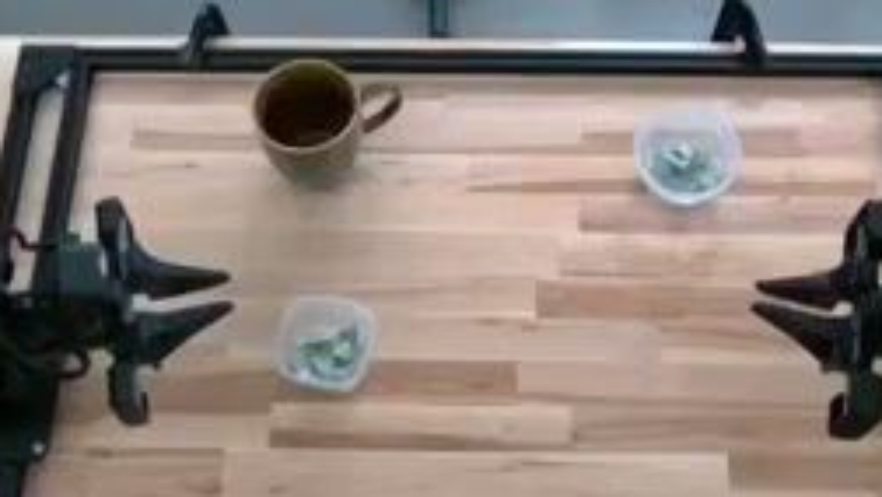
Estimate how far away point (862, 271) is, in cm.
88.1
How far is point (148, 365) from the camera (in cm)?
87.4
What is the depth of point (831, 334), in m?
0.858
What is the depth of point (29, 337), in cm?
85.4
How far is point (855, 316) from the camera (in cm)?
88.1
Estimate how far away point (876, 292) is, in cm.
88.1
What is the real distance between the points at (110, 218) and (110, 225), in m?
0.007
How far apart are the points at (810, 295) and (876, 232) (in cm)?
7.2
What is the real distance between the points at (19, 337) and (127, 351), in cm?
8.4
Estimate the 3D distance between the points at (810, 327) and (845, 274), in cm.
5.1
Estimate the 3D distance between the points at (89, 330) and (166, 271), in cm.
7.9
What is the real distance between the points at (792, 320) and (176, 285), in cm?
49.5
